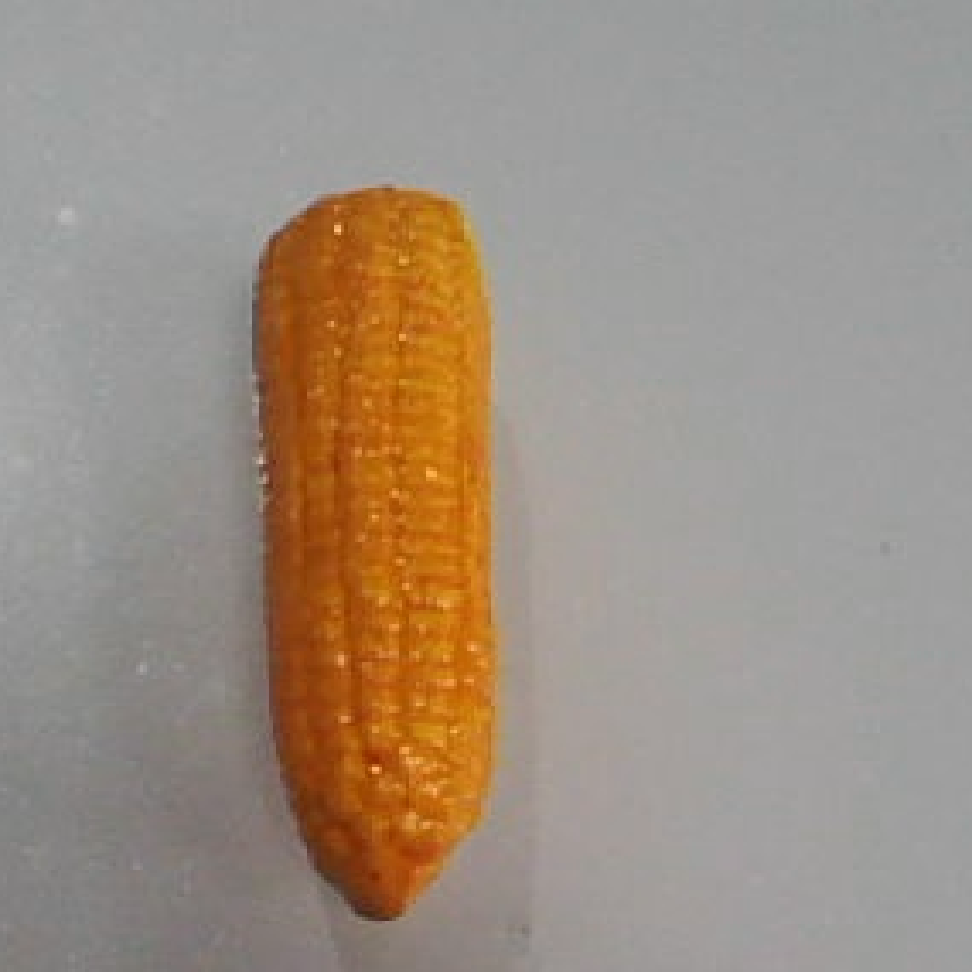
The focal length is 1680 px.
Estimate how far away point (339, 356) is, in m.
0.29
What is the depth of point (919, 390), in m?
0.34
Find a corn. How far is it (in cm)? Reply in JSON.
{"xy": [380, 540], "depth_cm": 28.3}
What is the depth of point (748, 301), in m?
0.35
